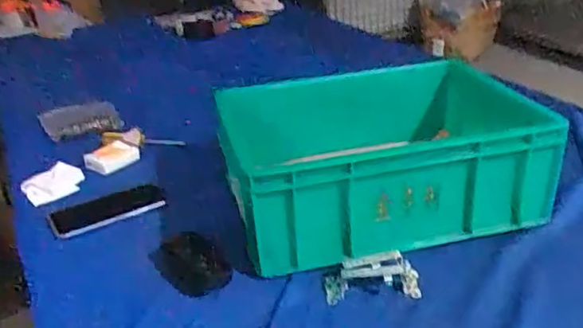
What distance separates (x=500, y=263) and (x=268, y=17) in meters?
1.51

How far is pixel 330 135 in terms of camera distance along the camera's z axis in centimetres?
102.3

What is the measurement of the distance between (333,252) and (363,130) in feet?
1.14

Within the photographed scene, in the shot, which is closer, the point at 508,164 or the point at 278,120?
the point at 508,164

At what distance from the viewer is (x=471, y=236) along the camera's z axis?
0.76m

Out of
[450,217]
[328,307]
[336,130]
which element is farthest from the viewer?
[336,130]

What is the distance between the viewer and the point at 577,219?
0.78m

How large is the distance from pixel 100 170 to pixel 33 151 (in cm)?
19.5

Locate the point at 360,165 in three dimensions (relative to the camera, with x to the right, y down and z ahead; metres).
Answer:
(0.078, 0.002, 0.658)

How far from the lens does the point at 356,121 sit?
100.1 centimetres

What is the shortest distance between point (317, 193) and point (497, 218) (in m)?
0.26

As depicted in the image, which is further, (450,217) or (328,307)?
(450,217)

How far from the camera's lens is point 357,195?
687mm

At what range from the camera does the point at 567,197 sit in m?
0.84

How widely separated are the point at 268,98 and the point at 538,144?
419 millimetres

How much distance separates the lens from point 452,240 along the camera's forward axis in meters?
0.75

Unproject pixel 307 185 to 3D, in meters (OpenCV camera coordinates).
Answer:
(0.018, 0.025, 0.656)

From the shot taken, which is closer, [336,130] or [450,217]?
[450,217]

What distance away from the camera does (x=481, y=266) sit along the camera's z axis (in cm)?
71.4

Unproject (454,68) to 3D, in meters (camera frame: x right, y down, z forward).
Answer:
(0.262, -0.154, 0.934)

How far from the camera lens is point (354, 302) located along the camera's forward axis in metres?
0.66

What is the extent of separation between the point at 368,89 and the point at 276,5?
1.21 metres

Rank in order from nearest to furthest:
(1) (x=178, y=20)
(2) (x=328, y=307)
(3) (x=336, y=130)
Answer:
(2) (x=328, y=307)
(3) (x=336, y=130)
(1) (x=178, y=20)
